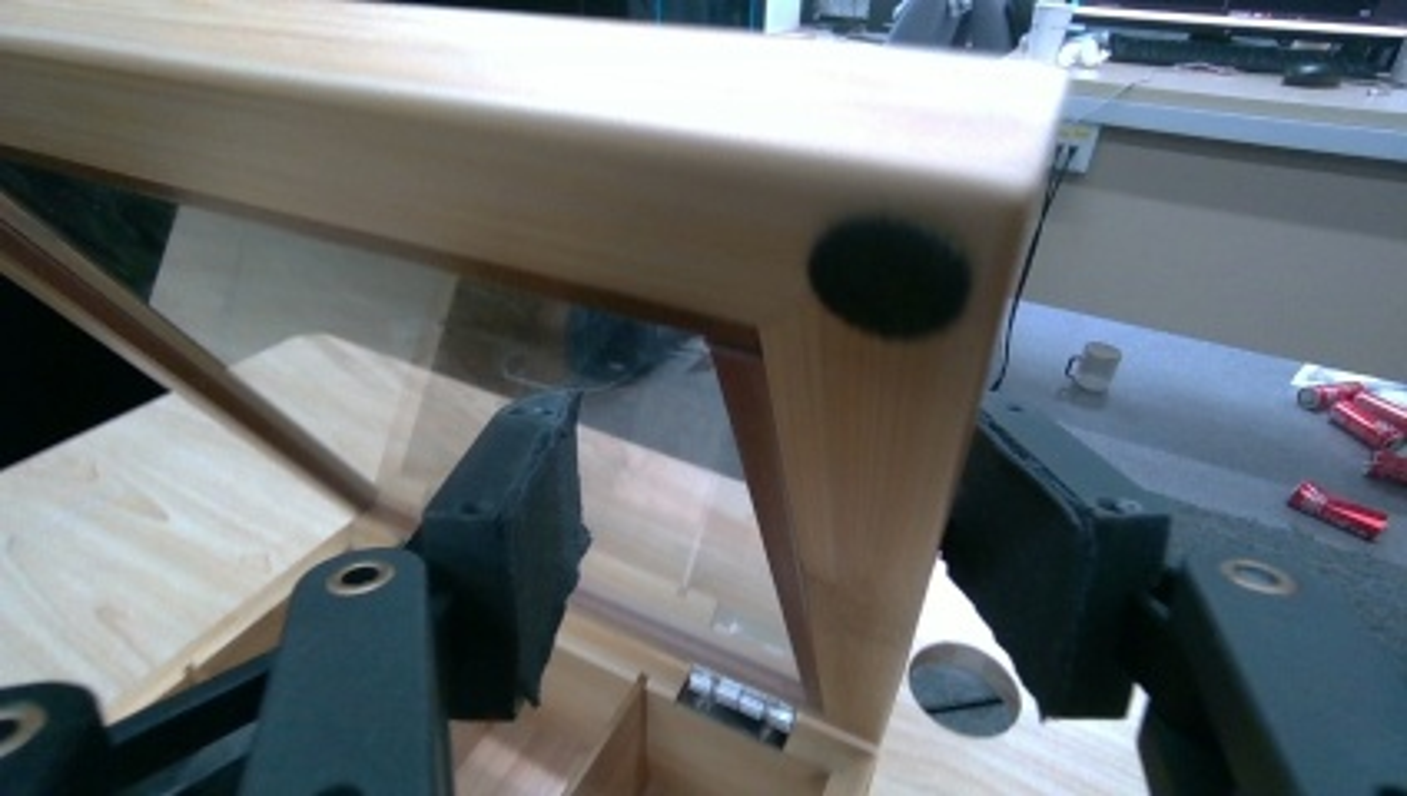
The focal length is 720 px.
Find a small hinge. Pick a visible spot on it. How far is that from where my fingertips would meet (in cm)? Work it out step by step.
Where the fingertips would meet: at (759, 439), depth ≈ 11.2 cm
Small hinge: at (741, 701), depth ≈ 23.5 cm
Forward = object depth - fingertip depth = 23.5 - 11.2 = 12.3 cm
Right of the fingertips ≈ 0.4 cm
Down from the fingertips ≈ 9.3 cm
Total distance = sqrt(forward^2 + right^2 + down^2) = sqrt(12.3^2 + 0.4^2 + 9.3^2) = 15.4 cm
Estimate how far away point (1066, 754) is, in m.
0.303
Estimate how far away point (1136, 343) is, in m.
1.971
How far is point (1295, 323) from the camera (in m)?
1.251
